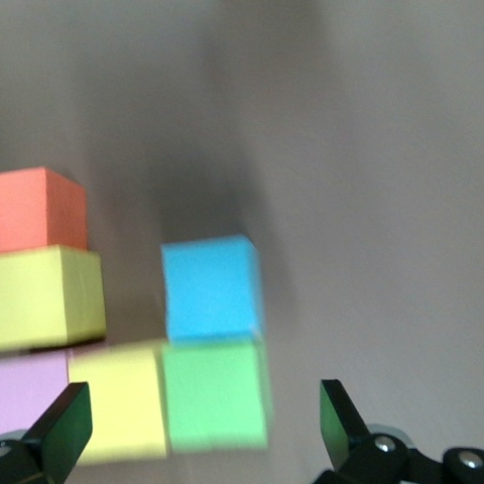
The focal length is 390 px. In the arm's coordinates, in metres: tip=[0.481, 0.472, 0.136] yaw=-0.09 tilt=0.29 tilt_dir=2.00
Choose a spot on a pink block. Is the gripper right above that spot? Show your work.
Pink block: pixel (24, 383)
Going straight down, the gripper lands at: (232, 357)
Error right in the picture ≈ -0.142 m
Error up in the picture ≈ -0.020 m
Picture right, in the arm's axes = (cos(yaw), sin(yaw)) = (cos(-0.09), sin(-0.09)) = (0.996, -0.090)
Picture up, in the arm's axes = (-sin(yaw), cos(yaw)) = (0.090, 0.996)
Move = error right · picture right + error up · picture up = -0.142 · (0.996, -0.090) + (-0.020) · (0.090, 0.996) = (-0.143, -0.007) m
Goal = tip + move = (0.481, 0.472) + (-0.143, -0.007) = (0.338, 0.465) m
Distance to move = √((-0.143)² + (-0.007)²) = 0.143 m
Lined up (within 0.02 m)? 0.143 ≥ 0.02, so no
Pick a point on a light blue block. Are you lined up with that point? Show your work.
Light blue block: pixel (213, 281)
Going straight down, the gripper lands at: (232, 357)
Error right in the picture ≈ -0.011 m
Error up in the picture ≈ 0.047 m
Picture right, in the arm's axes = (cos(yaw), sin(yaw)) = (cos(-0.09), sin(-0.09)) = (0.996, -0.090)
Picture up, in the arm's axes = (-sin(yaw), cos(yaw)) = (0.090, 0.996)
Move = error right · picture right + error up · picture up = -0.011 · (0.996, -0.090) + 0.047 · (0.090, 0.996) = (-0.007, 0.048) m
Goal = tip + move = (0.481, 0.472) + (-0.007, 0.048) = (0.474, 0.520) m
Distance to move = √((-0.007)² + 0.048²) = 0.049 m
Lined up (within 0.02 m)? 0.049 ≥ 0.02, so no
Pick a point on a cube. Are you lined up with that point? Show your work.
Cube: pixel (44, 296)
Going straight down, the gripper lands at: (232, 357)
Error right in the picture ≈ -0.130 m
Error up in the picture ≈ 0.038 m
Picture right, in the arm's axes = (cos(yaw), sin(yaw)) = (cos(-0.09), sin(-0.09)) = (0.996, -0.090)
Picture up, in the arm's axes = (-sin(yaw), cos(yaw)) = (0.090, 0.996)
Move = error right · picture right + error up · picture up = -0.130 · (0.996, -0.090) + 0.038 · (0.090, 0.996) = (-0.126, 0.050) m
Goal = tip + move = (0.481, 0.472) + (-0.126, 0.050) = (0.355, 0.522) m
Distance to move = √((-0.126)² + 0.050²) = 0.136 m
Lined up (within 0.02 m)? 0.136 ≥ 0.02, so no
